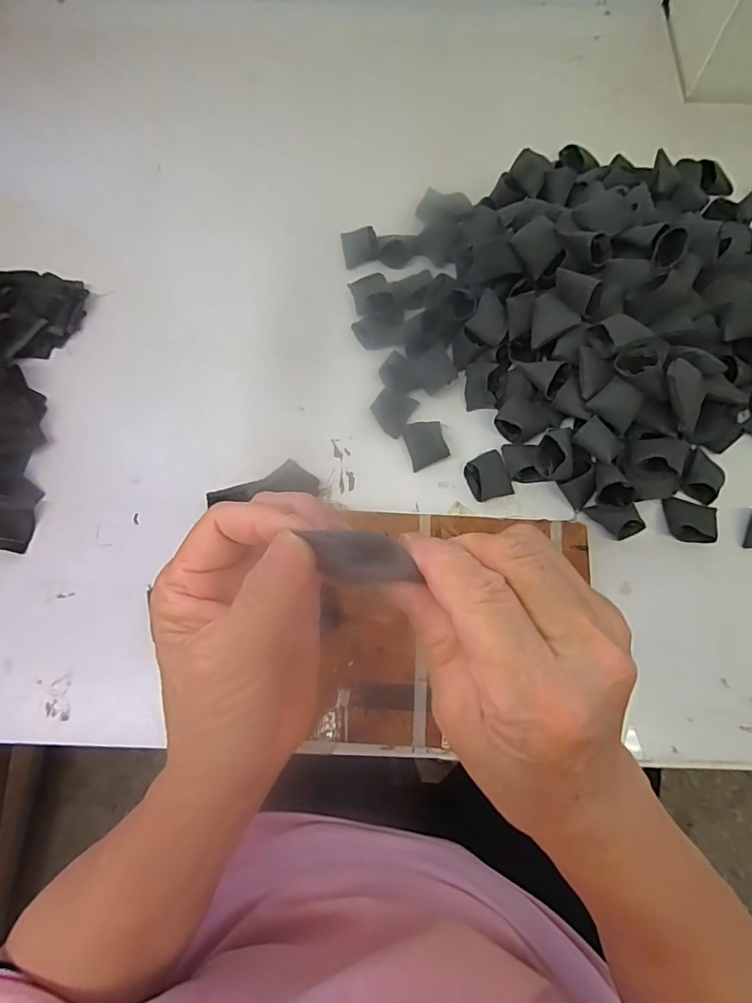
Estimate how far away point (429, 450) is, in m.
0.429
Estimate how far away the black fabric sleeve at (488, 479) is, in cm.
41.7
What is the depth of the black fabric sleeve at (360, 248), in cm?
49.9
